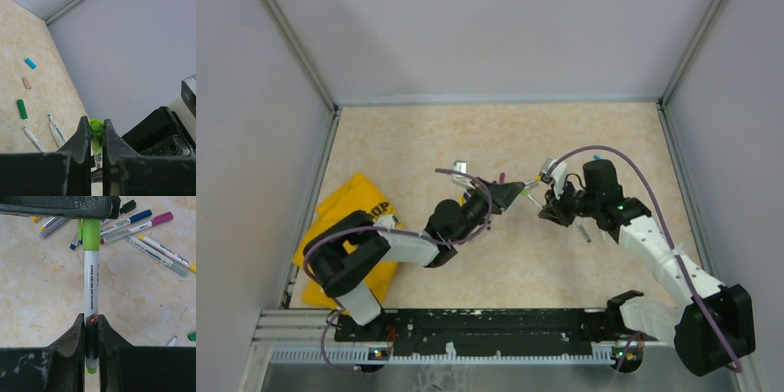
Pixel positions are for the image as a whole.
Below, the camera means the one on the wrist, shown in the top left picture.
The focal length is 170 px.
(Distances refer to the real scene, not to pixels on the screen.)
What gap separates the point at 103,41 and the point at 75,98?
0.840 ft

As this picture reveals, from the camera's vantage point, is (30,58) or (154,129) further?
(30,58)

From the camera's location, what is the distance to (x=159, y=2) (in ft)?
2.076

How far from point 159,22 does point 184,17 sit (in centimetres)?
8.3

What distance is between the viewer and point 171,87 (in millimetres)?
633

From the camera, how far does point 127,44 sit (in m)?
0.673

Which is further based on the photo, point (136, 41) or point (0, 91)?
point (136, 41)

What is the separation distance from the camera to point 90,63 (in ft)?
2.358

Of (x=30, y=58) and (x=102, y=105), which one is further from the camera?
(x=102, y=105)

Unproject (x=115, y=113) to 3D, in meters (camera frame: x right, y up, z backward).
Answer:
(0.070, -0.063, -0.698)

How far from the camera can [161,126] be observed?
0.636ft

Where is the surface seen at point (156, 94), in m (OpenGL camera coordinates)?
(0.219, 0.014, -0.651)

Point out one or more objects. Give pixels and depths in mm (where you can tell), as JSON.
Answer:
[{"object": "lime-green cap", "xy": [95, 141]}, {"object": "blue cap", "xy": [29, 63], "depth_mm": 461}, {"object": "dark green cap", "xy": [21, 108], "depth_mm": 354}]

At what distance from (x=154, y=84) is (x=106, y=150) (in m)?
0.611

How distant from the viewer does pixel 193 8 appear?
601 millimetres

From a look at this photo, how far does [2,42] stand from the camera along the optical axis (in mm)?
410

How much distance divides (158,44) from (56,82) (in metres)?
0.396

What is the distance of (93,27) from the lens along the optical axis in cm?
70.8
